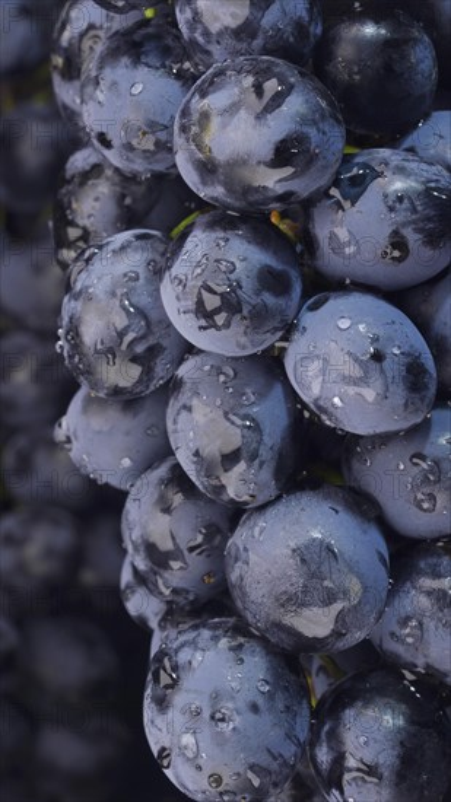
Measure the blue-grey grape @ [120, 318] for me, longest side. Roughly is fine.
I'd put the blue-grey grape @ [120, 318] at 18 mm.
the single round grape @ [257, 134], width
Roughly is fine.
Close to 16 mm.
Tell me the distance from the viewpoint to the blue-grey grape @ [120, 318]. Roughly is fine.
Depth: 170 mm.
